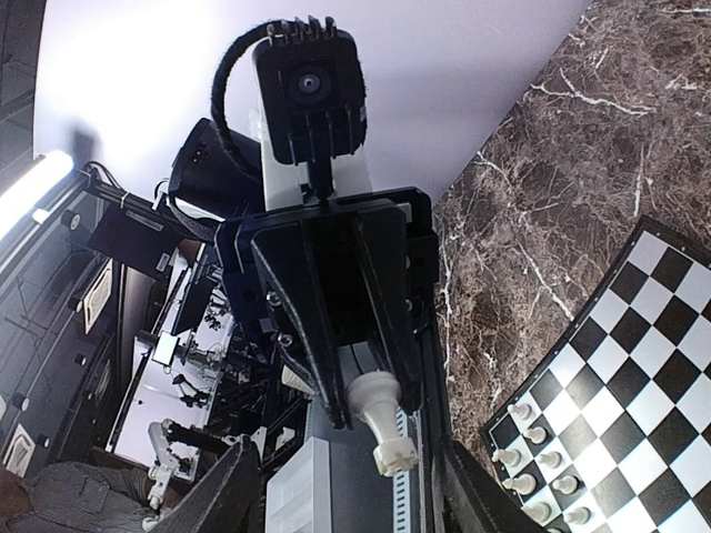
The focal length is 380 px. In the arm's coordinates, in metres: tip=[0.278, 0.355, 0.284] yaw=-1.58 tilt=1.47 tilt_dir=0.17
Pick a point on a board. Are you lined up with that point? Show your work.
Board: pixel (618, 394)
Spot straight below the gripper: (367, 464)
Offset right in the image ~ -0.004 m
Offset up in the image ~ 0.088 m
Image right, in the arm's axes = (cos(yaw), sin(yaw)) = (cos(-1.58), sin(-1.58)) = (-0.009, -1.000)
Image up, in the arm's axes = (-sin(yaw), cos(yaw)) = (1.000, -0.009)
Move = offset right * image right + offset up * image up = -0.004 * (-0.009, -1.000) + 0.088 * (1.000, -0.009) = (0.088, 0.003) m
Goal = tip + move = (0.278, 0.355) + (0.088, 0.003) = (0.366, 0.358) m
Distance to move = sqrt(0.088**2 + 0.003**2) = 0.088 m
Lined up (within 0.02 m)? 0.088 >= 0.02, so no
